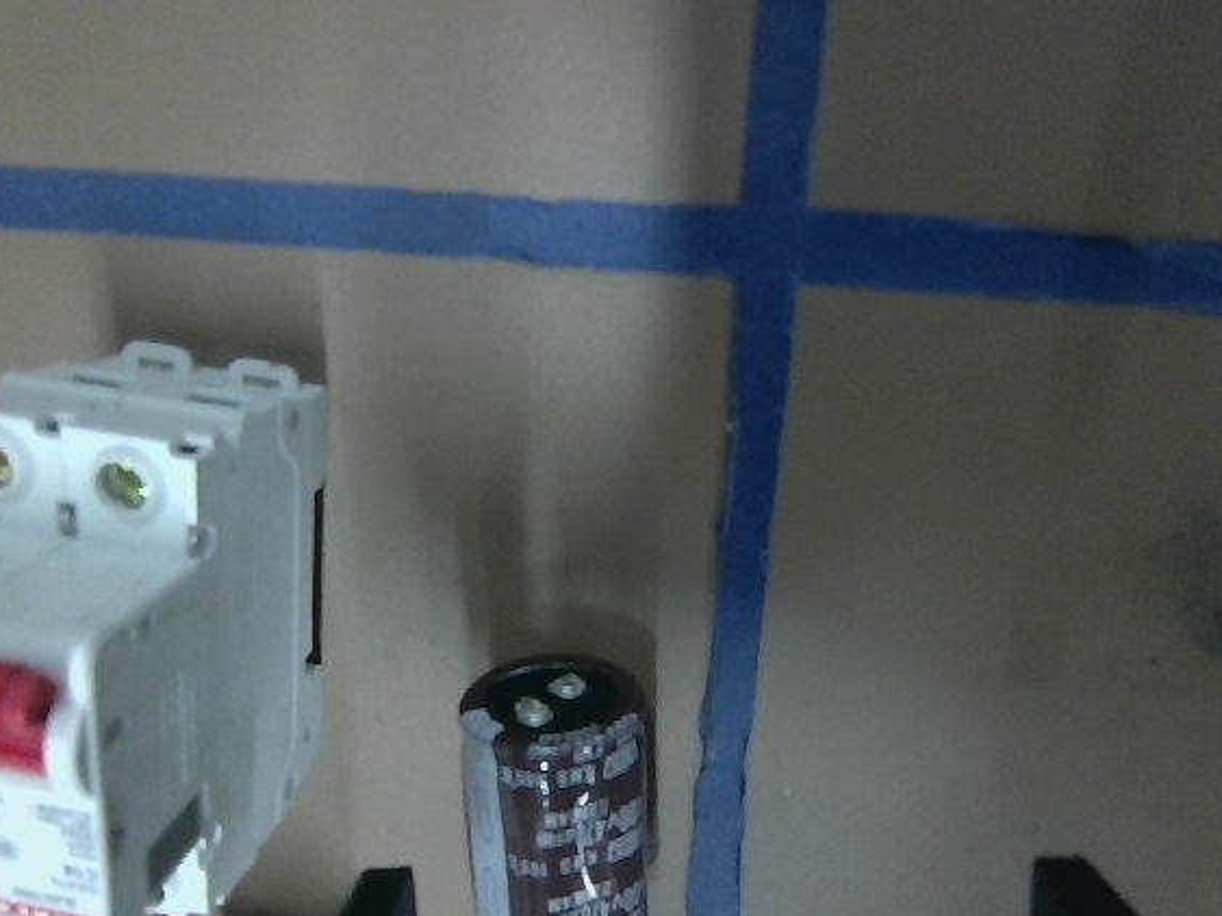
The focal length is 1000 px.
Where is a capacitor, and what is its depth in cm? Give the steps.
Location: (561, 825)
Endpoints: (468, 831), (652, 823)
Size in pixels = sqrt((652 - 468)**2 + (831 - 823)**2) = 184 px
Actual size ~ 3.1 cm
Distance from the camera = focal length * actual size / size in pixels = 1000 * 3.1 / 184 = 16.8 cm
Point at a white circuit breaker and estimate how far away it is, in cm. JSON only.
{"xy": [113, 695], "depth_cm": 11.8}
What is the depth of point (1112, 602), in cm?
16.6
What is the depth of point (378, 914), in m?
0.13
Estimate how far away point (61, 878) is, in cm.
12.3
